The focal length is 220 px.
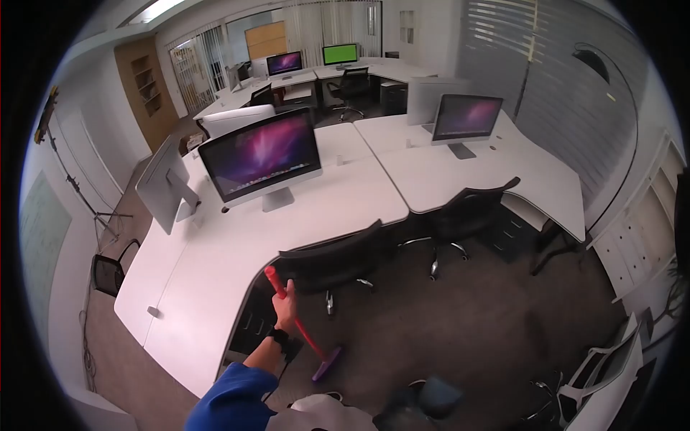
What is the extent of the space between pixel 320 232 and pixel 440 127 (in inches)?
34.45

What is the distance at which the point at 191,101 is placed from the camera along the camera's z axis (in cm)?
436.6

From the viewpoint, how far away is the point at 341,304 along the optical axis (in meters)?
1.474

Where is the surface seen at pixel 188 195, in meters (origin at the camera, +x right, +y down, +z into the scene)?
(-1.027, -0.172, 1.061)

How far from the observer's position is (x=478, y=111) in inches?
41.23

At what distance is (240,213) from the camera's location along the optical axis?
1049mm

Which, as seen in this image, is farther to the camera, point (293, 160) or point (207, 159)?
point (293, 160)

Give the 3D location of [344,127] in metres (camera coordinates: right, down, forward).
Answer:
(-0.080, -0.678, 1.455)

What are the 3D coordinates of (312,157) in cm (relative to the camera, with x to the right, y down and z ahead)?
(-20.6, -31.2, 100.2)

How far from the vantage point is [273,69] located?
2.692 m

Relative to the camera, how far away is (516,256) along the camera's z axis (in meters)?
1.398

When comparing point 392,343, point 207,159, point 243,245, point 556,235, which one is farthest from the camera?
point 556,235

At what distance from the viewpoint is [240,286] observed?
791 millimetres

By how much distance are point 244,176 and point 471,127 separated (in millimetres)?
1286

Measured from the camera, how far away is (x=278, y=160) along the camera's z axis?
0.950 m

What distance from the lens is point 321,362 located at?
3.417 ft

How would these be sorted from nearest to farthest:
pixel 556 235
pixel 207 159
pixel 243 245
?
pixel 207 159 < pixel 243 245 < pixel 556 235

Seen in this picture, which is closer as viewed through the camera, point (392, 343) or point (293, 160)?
point (293, 160)

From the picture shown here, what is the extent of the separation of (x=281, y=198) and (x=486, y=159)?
129.6cm

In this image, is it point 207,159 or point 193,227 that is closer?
point 207,159

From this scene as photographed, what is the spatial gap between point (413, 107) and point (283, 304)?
4.378ft

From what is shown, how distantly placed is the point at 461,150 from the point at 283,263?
1.290 m

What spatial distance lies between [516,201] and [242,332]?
1781 mm
